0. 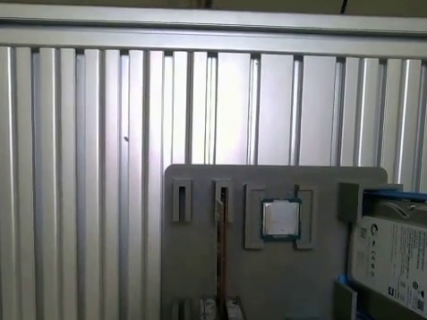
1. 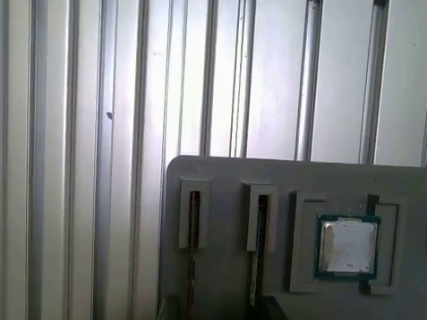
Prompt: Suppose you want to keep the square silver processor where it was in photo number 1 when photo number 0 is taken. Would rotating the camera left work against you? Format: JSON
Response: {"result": "no"}

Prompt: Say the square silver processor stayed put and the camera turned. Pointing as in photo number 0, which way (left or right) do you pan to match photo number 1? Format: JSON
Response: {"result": "left"}

